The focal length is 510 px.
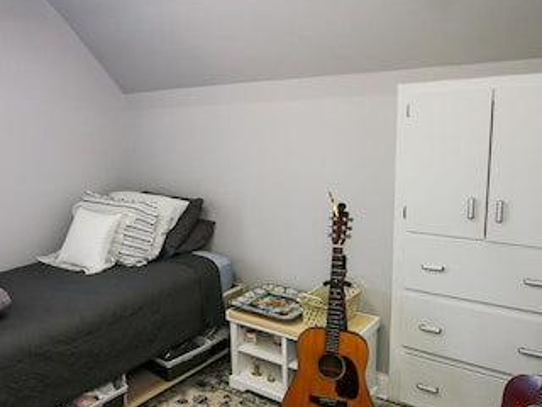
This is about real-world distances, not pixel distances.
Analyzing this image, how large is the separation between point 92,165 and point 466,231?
2377 mm

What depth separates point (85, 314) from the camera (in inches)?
89.1

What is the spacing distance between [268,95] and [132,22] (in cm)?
92

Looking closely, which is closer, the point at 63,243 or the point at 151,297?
the point at 151,297

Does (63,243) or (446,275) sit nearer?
(446,275)

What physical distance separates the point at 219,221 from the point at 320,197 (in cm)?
77

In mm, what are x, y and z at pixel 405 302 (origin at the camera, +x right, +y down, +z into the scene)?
(631, 485, 2639)

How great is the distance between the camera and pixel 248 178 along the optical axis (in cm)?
321

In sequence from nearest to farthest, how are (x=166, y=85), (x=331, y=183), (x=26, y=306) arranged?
(x=26, y=306) < (x=331, y=183) < (x=166, y=85)

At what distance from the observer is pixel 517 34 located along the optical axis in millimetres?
2263

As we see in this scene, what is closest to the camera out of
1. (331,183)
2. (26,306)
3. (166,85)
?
(26,306)

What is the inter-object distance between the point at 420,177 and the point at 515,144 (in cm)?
39

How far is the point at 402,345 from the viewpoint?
8.77 feet

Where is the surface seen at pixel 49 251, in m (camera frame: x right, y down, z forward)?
(-1.48, 0.32, 3.22)

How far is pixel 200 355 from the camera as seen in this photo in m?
2.95

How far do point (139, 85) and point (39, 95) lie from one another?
718 millimetres

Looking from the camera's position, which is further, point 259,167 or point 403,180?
point 259,167

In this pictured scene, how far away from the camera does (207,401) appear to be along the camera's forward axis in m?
2.69

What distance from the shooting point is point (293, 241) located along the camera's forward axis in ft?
10.1

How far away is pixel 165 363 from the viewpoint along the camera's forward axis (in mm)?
2725

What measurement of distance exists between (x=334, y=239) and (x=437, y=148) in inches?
24.4

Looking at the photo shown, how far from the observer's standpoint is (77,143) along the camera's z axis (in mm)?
3351

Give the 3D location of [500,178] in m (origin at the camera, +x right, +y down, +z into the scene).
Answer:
(0.93, -0.10, 2.37)
